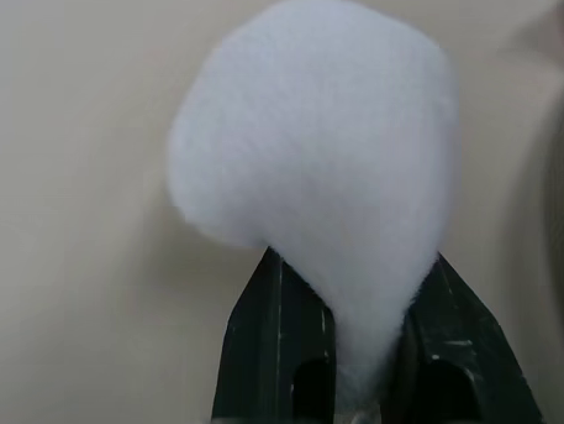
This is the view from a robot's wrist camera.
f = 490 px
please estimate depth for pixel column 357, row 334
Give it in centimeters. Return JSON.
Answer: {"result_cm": 6.5}
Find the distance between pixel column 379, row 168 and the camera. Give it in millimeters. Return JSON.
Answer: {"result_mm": 63}
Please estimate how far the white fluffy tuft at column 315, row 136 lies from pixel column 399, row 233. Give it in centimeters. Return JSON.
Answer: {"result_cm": 1.7}
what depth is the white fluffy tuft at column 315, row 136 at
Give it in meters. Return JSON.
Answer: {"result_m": 0.064}
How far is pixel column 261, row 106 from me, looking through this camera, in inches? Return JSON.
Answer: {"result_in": 2.6}
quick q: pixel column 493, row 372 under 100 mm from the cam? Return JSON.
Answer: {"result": true}
